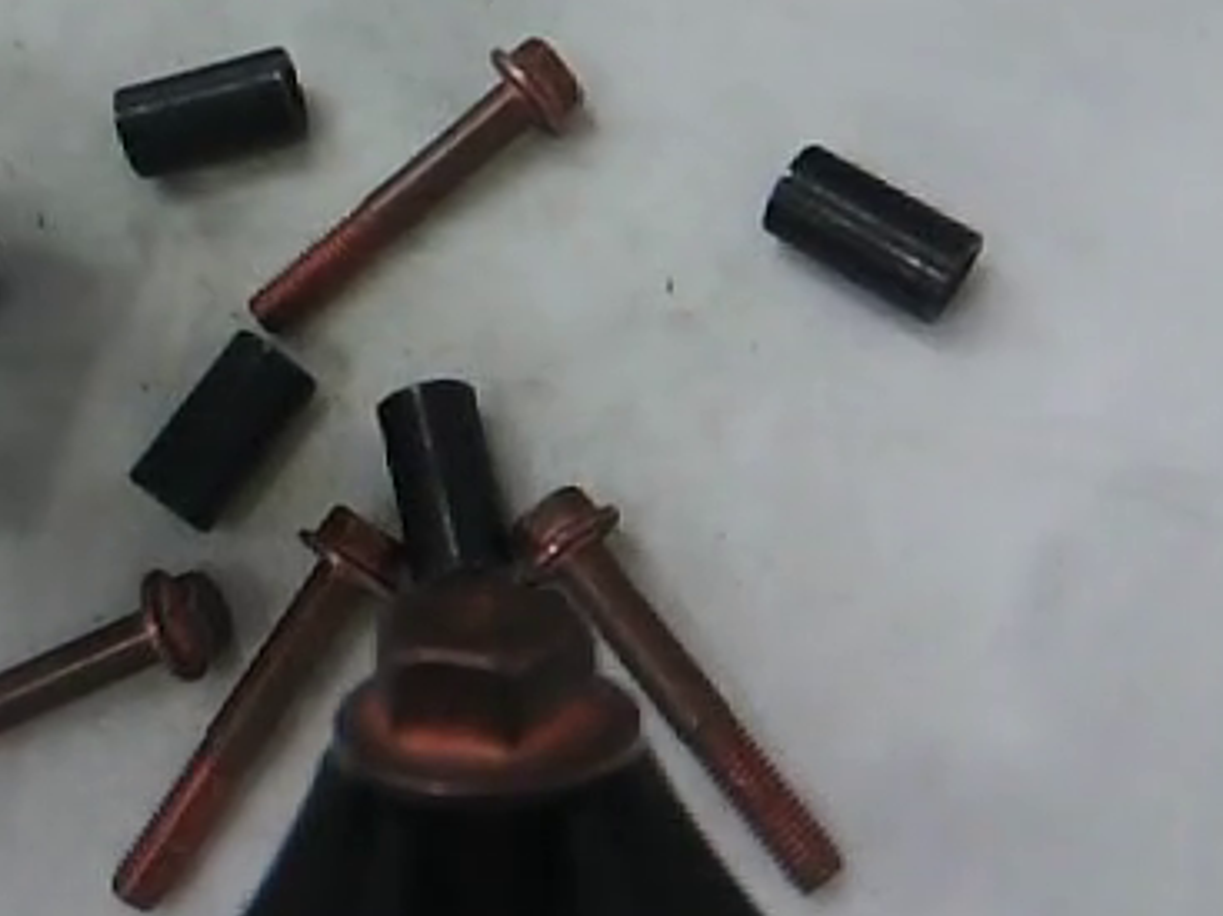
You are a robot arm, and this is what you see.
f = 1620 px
The distance separating the lone bolt @ <401, 184> and the white cloth @ <1194, 634> is roughly 15.5 cm.
In reality, the outlier sleeve @ <868, 231> is 1.8 cm wide.
Along its longest axis, the outlier sleeve @ <868, 231> measures 3.6 cm.
For the white cloth @ <1194, 634> versus the lone bolt @ <401, 184>, closer to the camera is the white cloth.
